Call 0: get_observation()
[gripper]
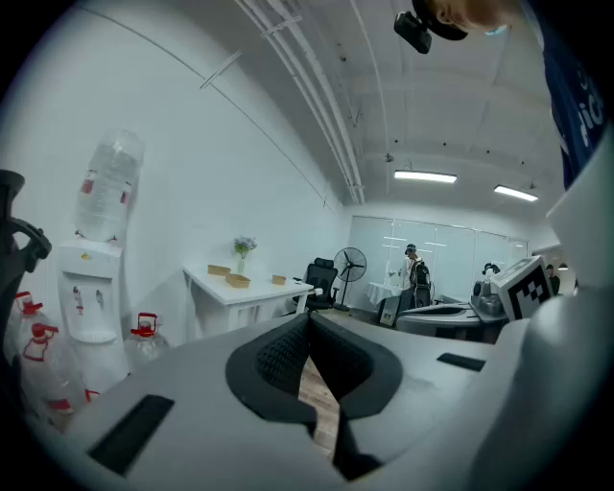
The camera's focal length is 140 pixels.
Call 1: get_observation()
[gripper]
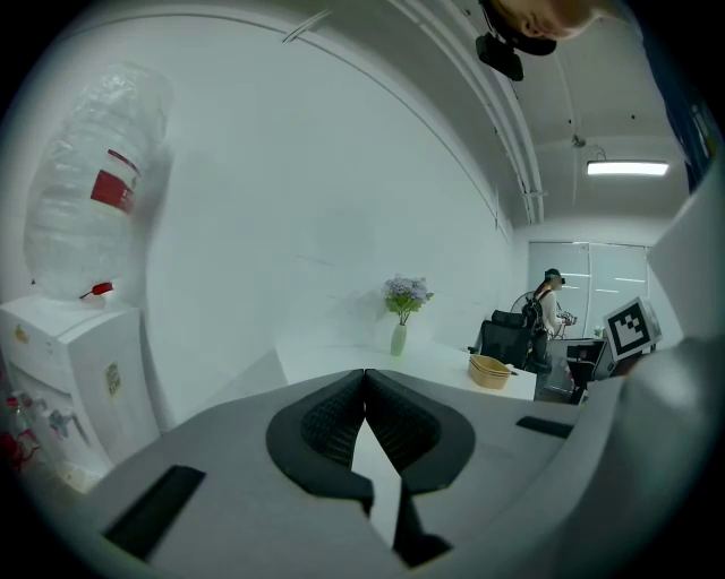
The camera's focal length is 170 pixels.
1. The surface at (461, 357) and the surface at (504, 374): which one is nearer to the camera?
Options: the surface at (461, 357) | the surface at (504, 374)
the surface at (504, 374)
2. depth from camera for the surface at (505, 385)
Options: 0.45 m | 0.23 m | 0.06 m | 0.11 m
0.45 m
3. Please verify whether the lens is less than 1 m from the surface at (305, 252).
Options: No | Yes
Yes
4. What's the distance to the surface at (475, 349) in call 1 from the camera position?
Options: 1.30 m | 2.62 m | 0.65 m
1.30 m
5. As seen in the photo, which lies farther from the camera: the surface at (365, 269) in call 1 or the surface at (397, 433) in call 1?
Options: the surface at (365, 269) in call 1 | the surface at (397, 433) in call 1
the surface at (365, 269) in call 1
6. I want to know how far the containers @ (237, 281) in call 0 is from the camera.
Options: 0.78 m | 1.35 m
0.78 m
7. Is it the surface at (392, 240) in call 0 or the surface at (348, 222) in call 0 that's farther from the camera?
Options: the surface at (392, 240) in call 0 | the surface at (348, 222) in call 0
the surface at (348, 222) in call 0
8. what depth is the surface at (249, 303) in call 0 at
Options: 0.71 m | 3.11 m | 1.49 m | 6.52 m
0.71 m
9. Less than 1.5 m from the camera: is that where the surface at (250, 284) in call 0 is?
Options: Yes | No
Yes
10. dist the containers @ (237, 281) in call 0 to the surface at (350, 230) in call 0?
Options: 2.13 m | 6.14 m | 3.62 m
3.62 m
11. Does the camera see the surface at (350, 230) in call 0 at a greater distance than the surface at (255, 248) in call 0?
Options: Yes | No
Yes
